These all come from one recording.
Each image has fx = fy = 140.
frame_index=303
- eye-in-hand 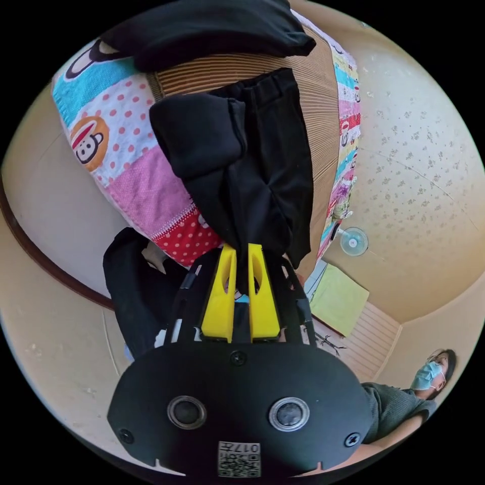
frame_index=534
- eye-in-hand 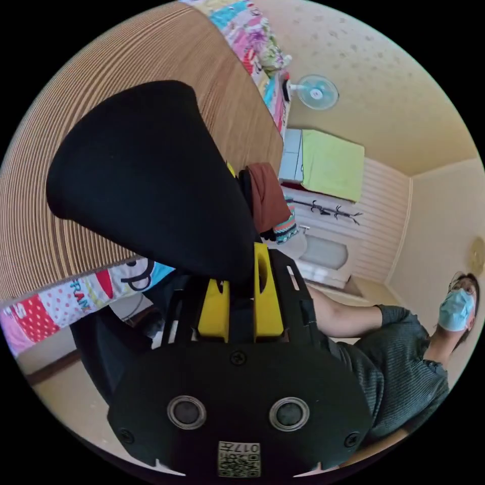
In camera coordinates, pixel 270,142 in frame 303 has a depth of 26.3 centimetres.
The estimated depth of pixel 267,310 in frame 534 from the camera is 7.2 centimetres.
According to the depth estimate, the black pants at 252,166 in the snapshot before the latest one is 27.1 centimetres from the camera.
